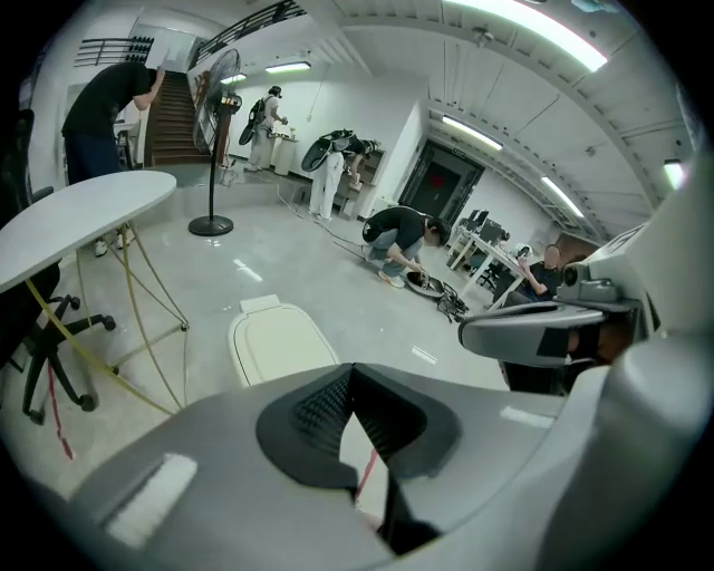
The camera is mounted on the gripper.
I'd like to know how much farther the standing fan at [212, 168] is than the surface at [309, 352] from where the camera is. Use cm. Around 57 cm.
As seen in the photo, which lies farther from the camera: the bin at [280, 345] or the surface at [202, 334]? The surface at [202, 334].
Find the distance between the surface at [263, 321] and the camera. Use cm. Around 37 cm.
What's the camera's distance to the surface at [339, 213]? Use cm. Around 284 cm.
What distance is the surface at [482, 214] from the camera at? Use cm. Around 263 cm.
